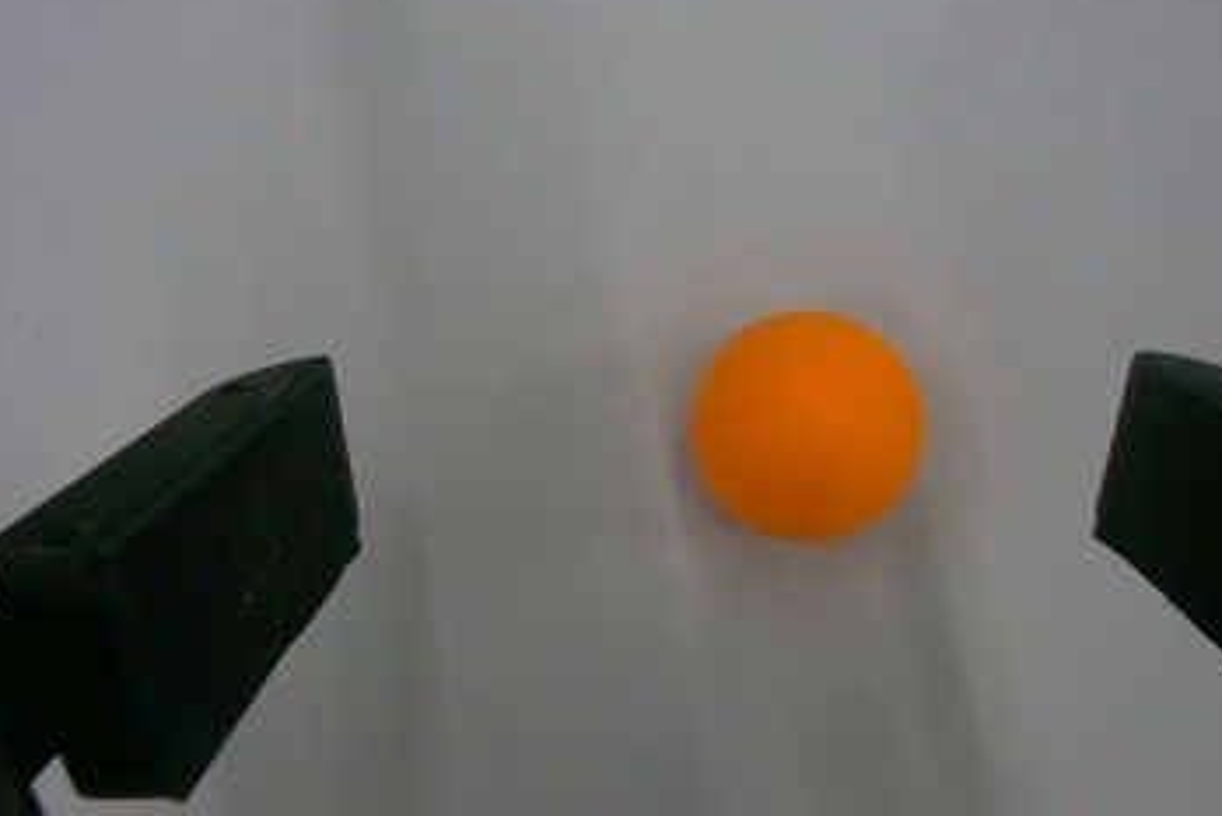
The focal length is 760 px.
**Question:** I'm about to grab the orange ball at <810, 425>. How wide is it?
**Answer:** 3.9 cm

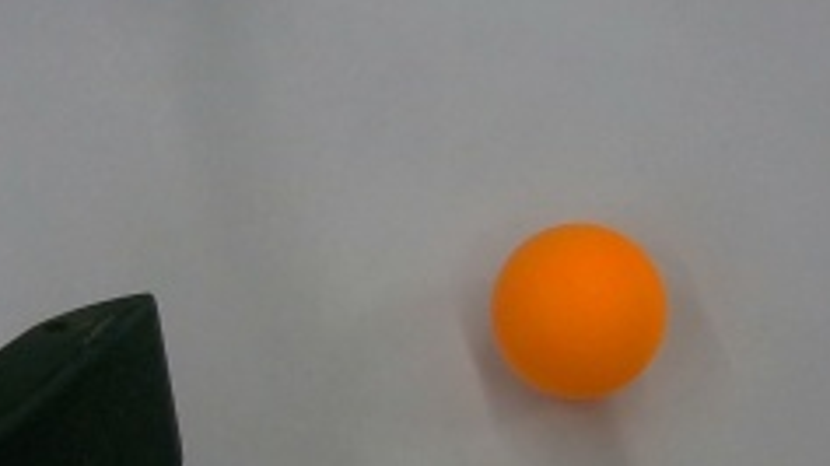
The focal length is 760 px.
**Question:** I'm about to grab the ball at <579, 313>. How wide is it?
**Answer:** 3.9 cm

